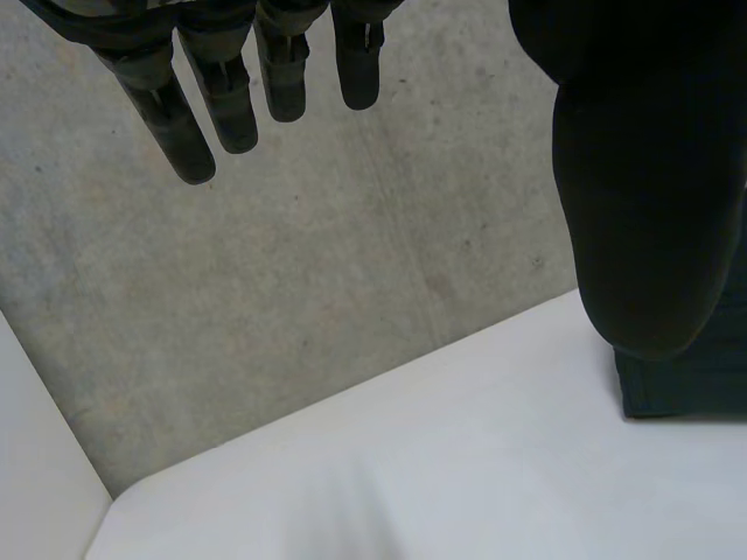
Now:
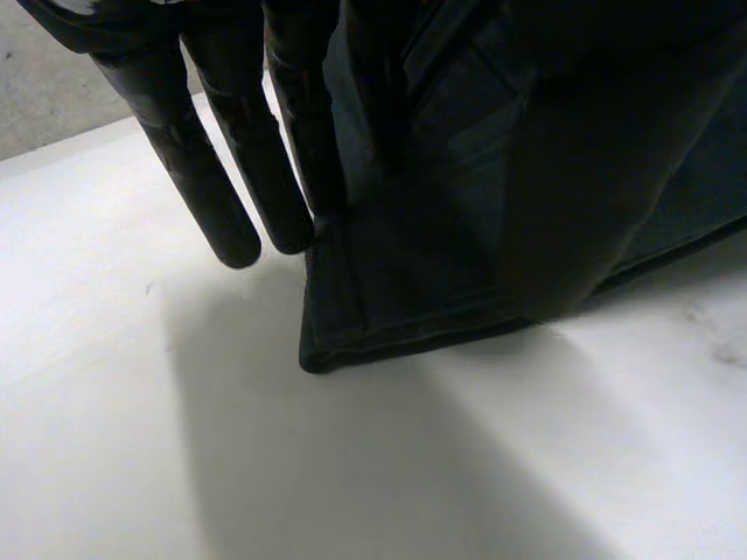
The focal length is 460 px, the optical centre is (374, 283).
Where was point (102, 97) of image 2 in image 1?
[358, 363]
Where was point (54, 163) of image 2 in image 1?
[333, 432]
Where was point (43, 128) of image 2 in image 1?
[316, 390]
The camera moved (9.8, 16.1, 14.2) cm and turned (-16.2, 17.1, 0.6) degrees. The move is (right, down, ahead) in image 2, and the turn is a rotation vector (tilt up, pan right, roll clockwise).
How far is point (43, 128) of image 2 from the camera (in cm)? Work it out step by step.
Same point in image 1: (316, 390)
Lens distortion: small
Without the rotation = (316, 390) rotated by (16.2, -17.1, -0.6) degrees = (170, 262)
Shift in y = 262 - 128 = 134 px
Pixels from centre = 262 - 283 = -21 px
Depth = (focal length * move down - pixels from centre * move ahead) / shift = (460 * 16.1 - (-21) * 14.2) / 134 = (7406 - (-298.2)) / 134 = 7704.2 / 134 = 57.5 cm
